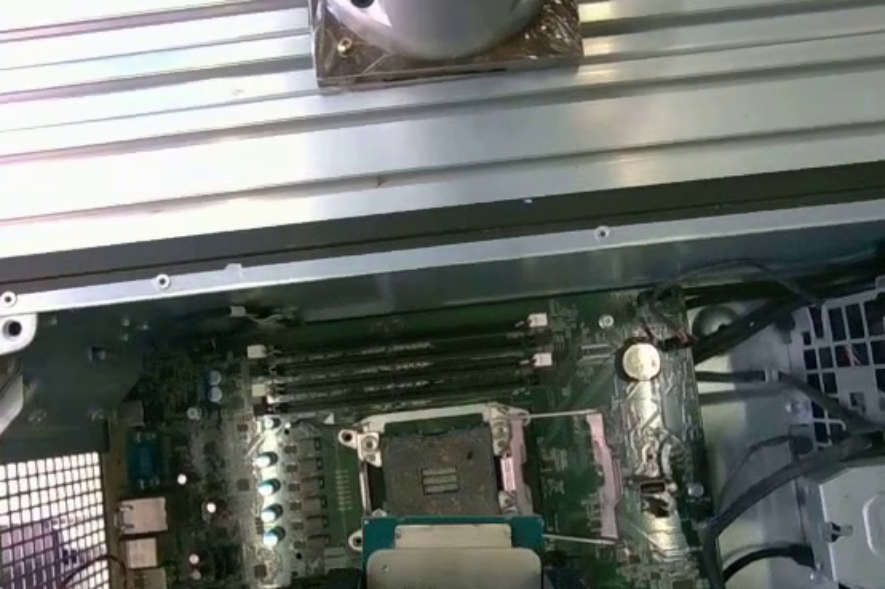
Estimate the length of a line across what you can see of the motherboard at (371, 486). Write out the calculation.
Real size ≈ 30.4 cm
Endpoints: (122, 495), (705, 474)
Size in the image = sqrt((705 - 122)^2 + (495 - 474)^2) = 583 px
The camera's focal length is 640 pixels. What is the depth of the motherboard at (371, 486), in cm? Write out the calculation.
Distance = focal length * real size / size in the image = 640 * 30.4 / 583 = 33.4 cm
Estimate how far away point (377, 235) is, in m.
0.197
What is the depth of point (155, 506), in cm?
31.1
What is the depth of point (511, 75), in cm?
37.9
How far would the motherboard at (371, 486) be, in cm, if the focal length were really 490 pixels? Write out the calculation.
Distance = focal length * real size / size in the image = 490 * 30.4 / 583 = 25.6 cm
